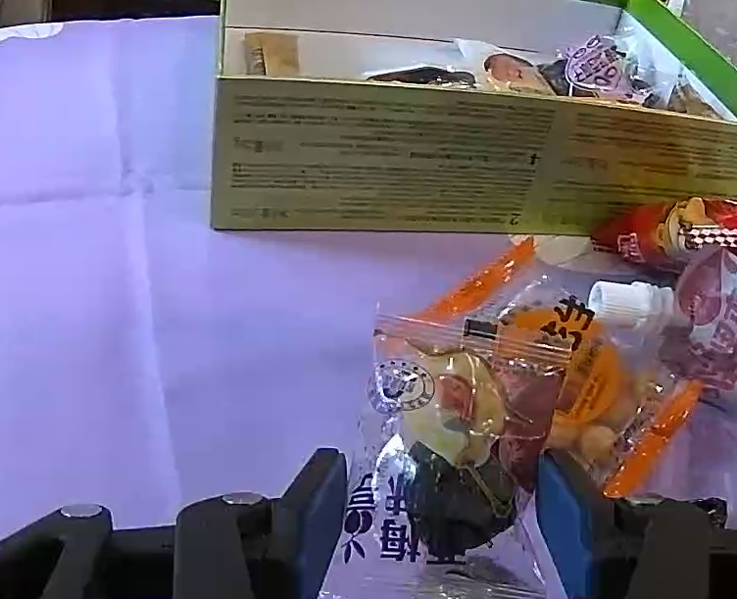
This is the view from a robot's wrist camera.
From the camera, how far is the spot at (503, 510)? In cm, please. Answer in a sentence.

The spot at (503, 510) has a depth from the camera of 13.3 centimetres.

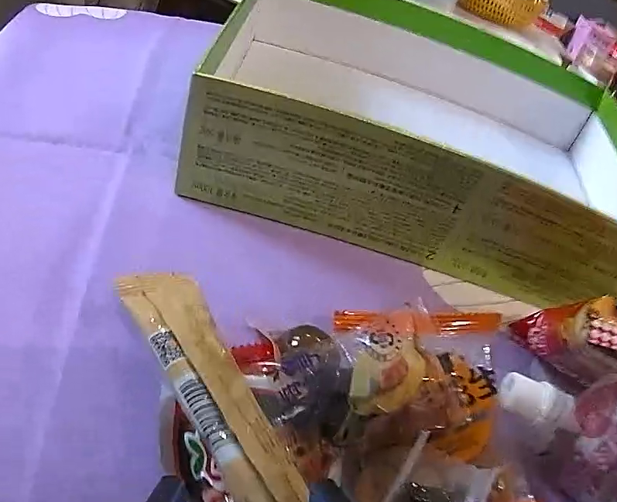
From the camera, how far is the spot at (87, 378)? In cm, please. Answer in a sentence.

The spot at (87, 378) has a depth from the camera of 20.0 centimetres.

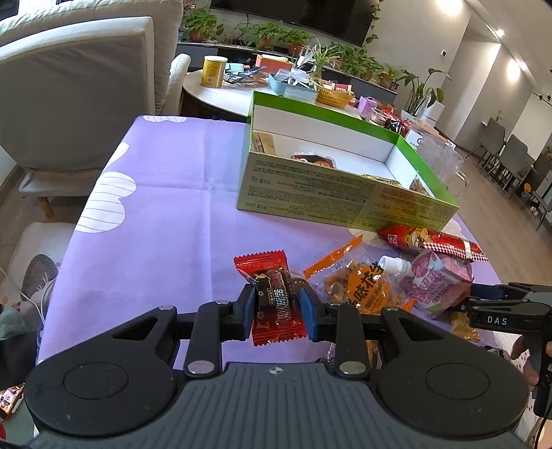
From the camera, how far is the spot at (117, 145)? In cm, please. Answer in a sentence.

The spot at (117, 145) has a depth from the camera of 60.2 centimetres.

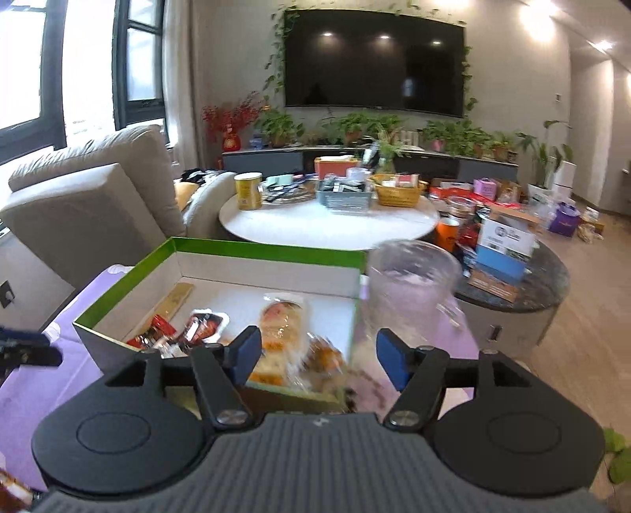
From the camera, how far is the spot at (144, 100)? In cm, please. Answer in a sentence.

The spot at (144, 100) has a depth from the camera of 159.3 centimetres.

